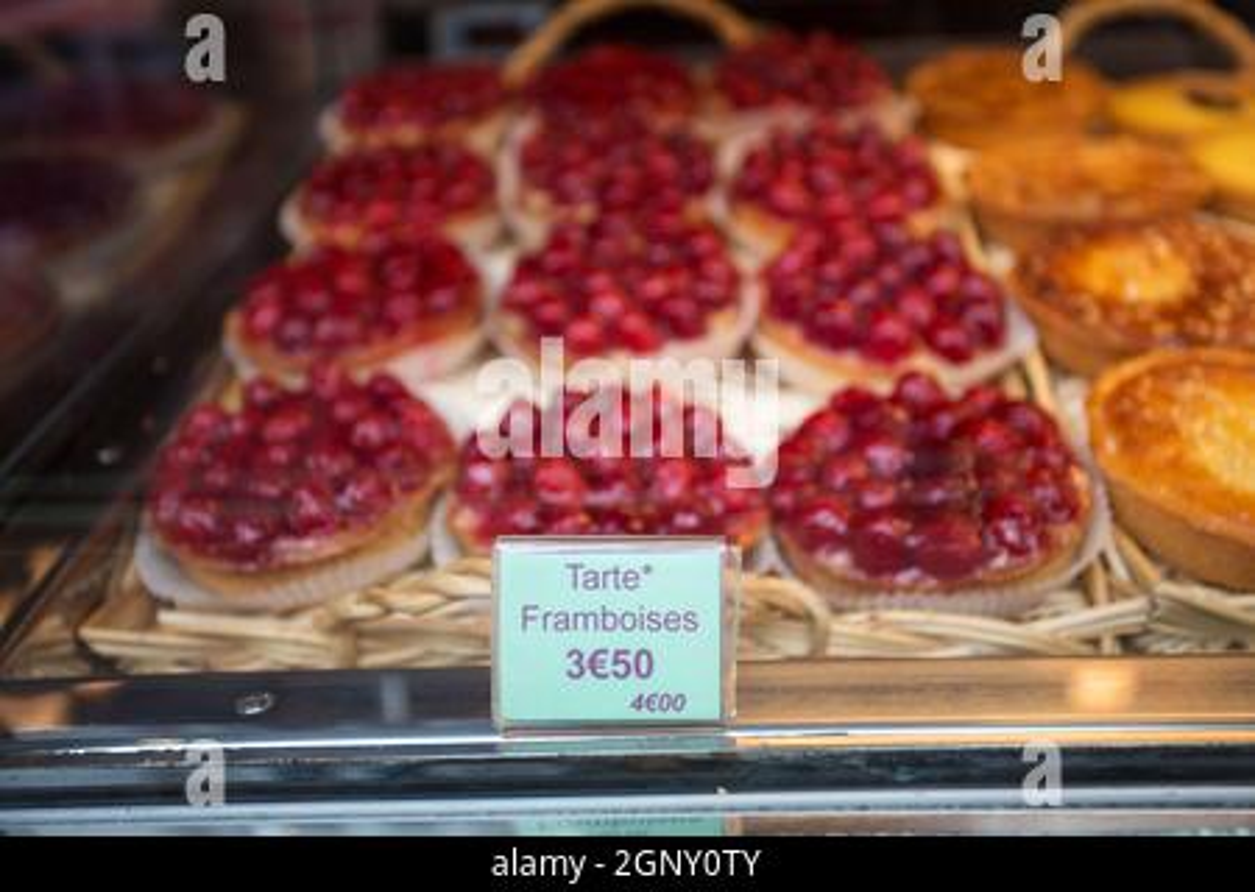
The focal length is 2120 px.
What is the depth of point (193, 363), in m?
0.794
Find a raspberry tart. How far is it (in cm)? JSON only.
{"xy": [930, 500], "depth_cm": 65.6}
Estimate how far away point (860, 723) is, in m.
0.567
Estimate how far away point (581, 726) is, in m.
0.558
